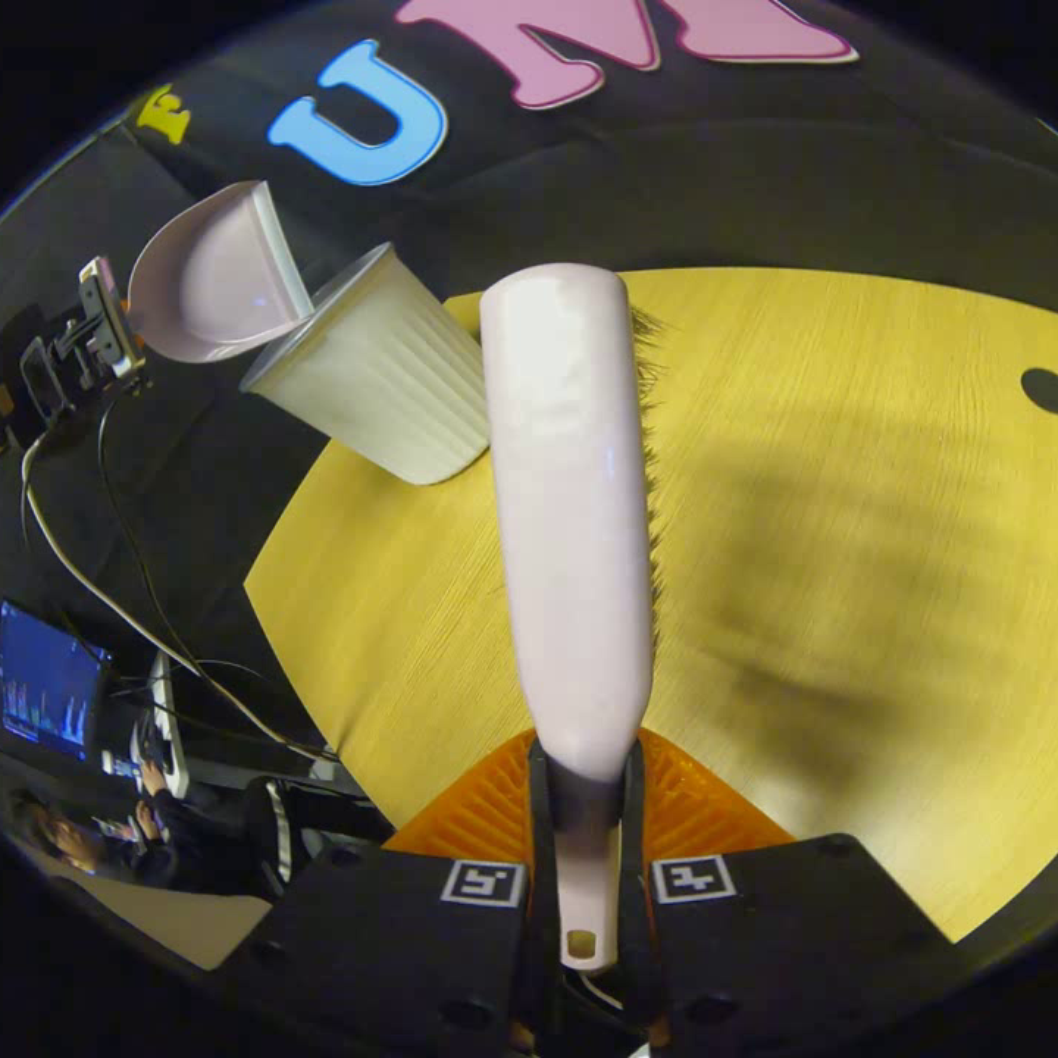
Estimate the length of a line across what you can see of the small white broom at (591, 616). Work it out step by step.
Physical size ≈ 3.3 cm
Edge pixels: (511, 620), (652, 613)
Size in pixels = √((652 − 511)² + (620 − 613)²) = 141 px
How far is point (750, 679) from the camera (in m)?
0.277
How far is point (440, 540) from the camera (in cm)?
49.3
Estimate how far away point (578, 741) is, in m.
0.112
